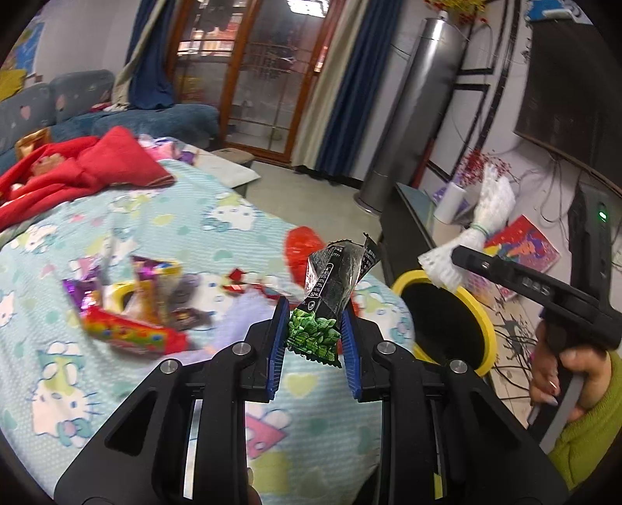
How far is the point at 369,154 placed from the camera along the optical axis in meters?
2.084

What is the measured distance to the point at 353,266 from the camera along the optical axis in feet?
0.383

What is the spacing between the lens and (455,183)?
1030 mm

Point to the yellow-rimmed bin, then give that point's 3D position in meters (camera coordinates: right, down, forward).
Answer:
[484, 323], at (0.387, 0.168, 0.411)

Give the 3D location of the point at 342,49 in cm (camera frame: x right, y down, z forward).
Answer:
(26.0, -161.4, 144.9)

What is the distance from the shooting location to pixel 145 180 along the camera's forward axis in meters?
0.366

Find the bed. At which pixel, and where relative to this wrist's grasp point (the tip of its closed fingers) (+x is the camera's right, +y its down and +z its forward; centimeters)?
(218, 233), offset (-13.6, -5.5, 20.4)

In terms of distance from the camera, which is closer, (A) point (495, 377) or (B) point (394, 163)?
(A) point (495, 377)

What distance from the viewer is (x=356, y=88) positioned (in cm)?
160.6

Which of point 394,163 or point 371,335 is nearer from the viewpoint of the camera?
point 371,335

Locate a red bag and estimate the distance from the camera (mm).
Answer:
(301,249), 269 mm

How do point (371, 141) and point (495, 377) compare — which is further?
point (371, 141)

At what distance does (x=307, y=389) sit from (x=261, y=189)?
67.58 inches

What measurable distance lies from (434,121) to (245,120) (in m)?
1.832

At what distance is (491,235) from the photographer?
185 millimetres

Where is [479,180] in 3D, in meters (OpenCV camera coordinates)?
(0.797, -0.315, 0.895)

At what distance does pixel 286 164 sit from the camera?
88.44 inches

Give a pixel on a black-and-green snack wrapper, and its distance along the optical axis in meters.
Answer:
(331, 288), 0.108 meters

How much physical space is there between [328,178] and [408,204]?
1.245 meters

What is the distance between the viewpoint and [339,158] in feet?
6.646

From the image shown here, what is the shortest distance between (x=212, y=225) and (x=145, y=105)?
2.149 meters
